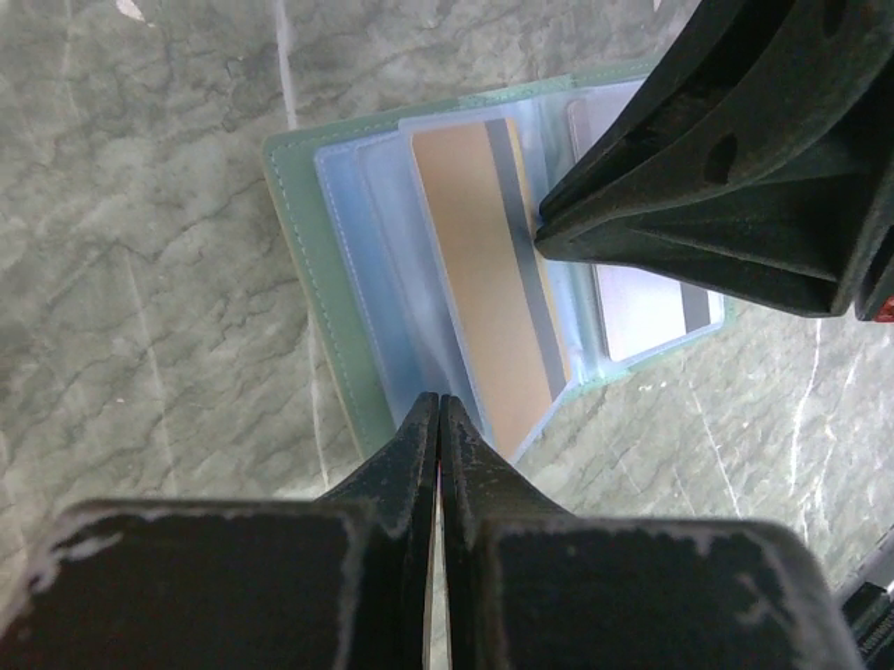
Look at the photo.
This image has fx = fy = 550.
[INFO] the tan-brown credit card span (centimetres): 9.4
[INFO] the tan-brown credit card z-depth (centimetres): 15.5
